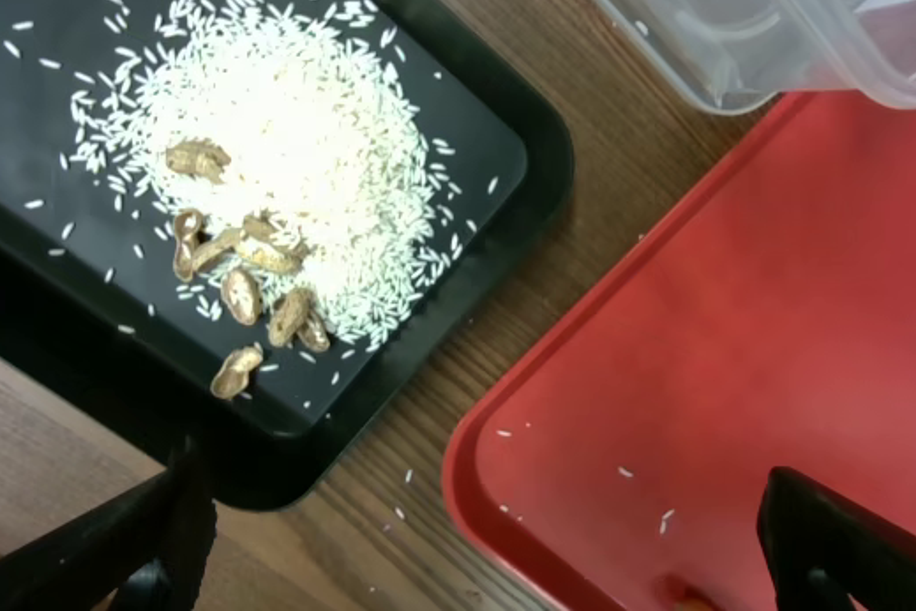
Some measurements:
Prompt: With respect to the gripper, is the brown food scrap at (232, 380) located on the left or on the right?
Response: With respect to the fingers, the brown food scrap at (232, 380) is located on the left.

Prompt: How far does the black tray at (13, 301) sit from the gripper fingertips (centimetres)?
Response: The black tray at (13, 301) lies roughly 21.8 cm from the fingertips.

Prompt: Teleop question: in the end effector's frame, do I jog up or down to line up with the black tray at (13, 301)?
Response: In the gripper frame, pointing straight at the black tray at (13, 301) requires the gripper to move down.

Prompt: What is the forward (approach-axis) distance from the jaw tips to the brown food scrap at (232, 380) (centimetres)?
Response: For the fingertips to be even with the brown food scrap at (232, 380), the arm must advance 12.7 cm.

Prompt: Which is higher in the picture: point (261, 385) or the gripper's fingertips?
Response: In the picture, point (261, 385) appears higher than the gripper's fingertips.

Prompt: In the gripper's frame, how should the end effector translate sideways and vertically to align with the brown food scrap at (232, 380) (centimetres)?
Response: The alignment correction needed for the brown food scrap at (232, 380) in the gripper's own frame is 10.5 cm left and 6.5 cm down.

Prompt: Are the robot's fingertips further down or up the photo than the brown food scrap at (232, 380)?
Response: In the photo, the robot's fingertips appear further down.

